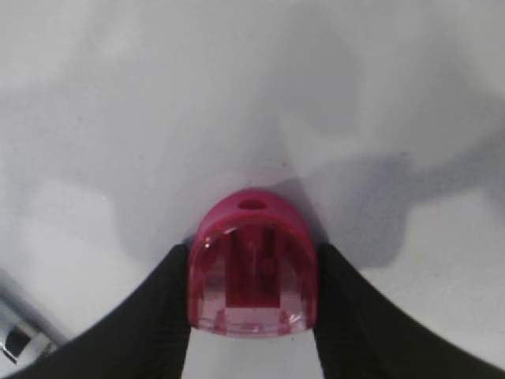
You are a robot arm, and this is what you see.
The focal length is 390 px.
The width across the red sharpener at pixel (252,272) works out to 3.4 cm.
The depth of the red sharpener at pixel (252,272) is 10.4 cm.
